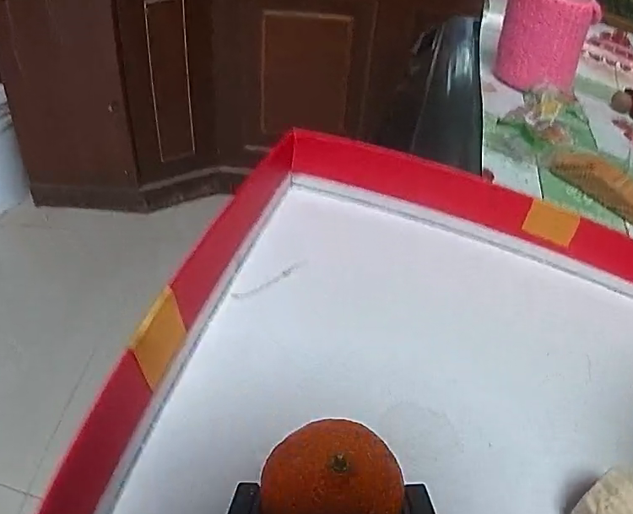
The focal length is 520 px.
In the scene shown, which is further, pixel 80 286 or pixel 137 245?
pixel 137 245

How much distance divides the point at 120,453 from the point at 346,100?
131.6cm

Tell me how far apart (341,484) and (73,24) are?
1.361 meters

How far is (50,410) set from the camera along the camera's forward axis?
984 mm

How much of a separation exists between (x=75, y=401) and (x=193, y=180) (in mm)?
746

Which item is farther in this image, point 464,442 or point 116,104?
point 116,104

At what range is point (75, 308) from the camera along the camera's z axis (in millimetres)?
1206

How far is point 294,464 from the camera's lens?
0.099 metres

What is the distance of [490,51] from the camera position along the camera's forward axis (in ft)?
1.657

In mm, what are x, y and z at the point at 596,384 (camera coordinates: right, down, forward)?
(109, 45, 177)

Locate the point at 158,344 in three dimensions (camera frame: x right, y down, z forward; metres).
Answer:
(-0.046, 0.024, 0.146)

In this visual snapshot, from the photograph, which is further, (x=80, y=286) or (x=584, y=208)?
(x=80, y=286)

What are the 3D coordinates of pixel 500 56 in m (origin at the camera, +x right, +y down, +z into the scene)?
(0.166, -0.193, 0.440)

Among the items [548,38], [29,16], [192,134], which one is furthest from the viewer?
[192,134]

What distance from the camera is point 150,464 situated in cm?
13.6

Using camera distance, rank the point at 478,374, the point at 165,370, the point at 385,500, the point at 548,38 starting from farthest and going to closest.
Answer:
the point at 548,38
the point at 478,374
the point at 165,370
the point at 385,500

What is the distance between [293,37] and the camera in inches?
49.42

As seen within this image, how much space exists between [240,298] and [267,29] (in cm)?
122.4

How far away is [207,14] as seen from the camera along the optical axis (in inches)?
48.71

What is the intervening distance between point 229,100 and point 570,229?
1308mm

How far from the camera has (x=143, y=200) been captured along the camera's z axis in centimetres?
145.7

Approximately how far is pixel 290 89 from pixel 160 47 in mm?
361

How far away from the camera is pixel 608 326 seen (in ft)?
0.667
